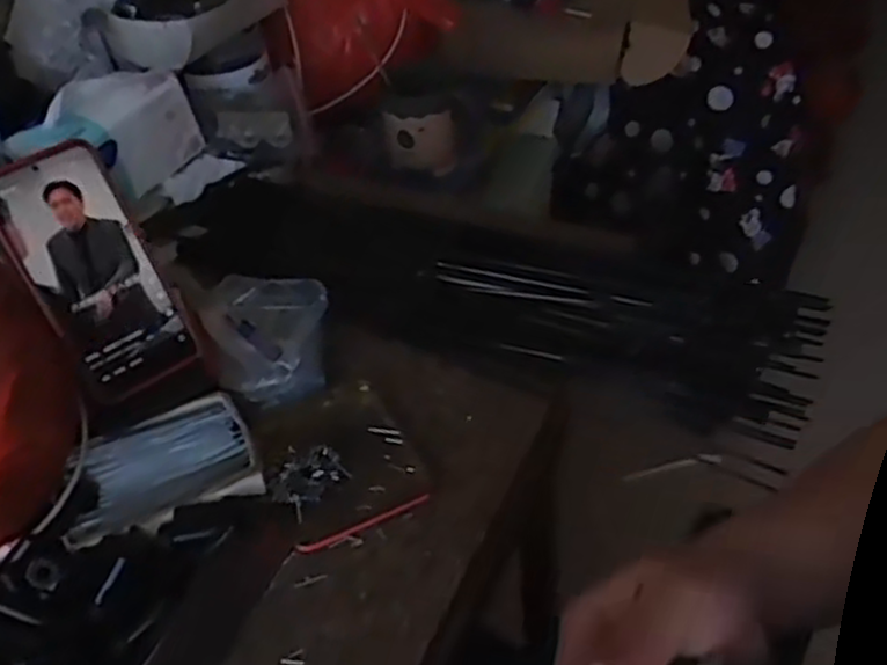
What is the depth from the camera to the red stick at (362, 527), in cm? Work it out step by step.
Edge pixels: (295, 552), (429, 498)
Real size across the line of sight ≈ 9.3 cm
Size in the image = √((429 − 295)² + (552 − 498)²) = 144 px
Focal length ≈ 870 px
Distance = focal length × real size ÷ size in the image = 870 × 9.3 ÷ 144 = 56.2 cm
